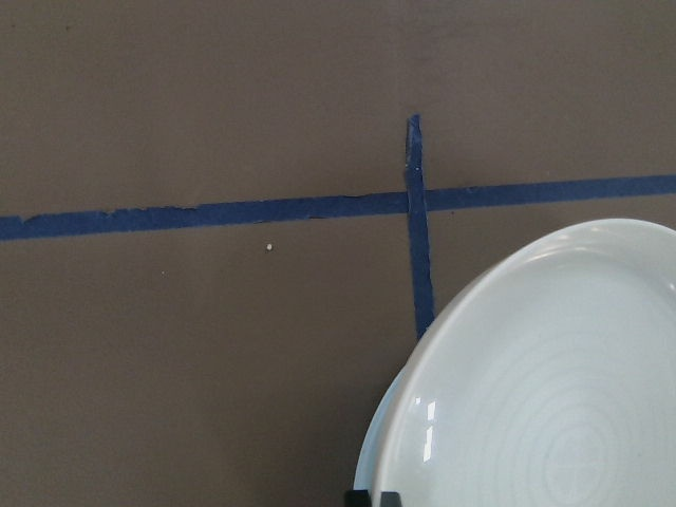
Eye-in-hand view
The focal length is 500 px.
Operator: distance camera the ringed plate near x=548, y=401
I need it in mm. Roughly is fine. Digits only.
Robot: 180
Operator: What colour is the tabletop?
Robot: Brown
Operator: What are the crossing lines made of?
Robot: They seem to be made of strips of adhesive tape.
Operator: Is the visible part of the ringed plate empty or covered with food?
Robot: Empty
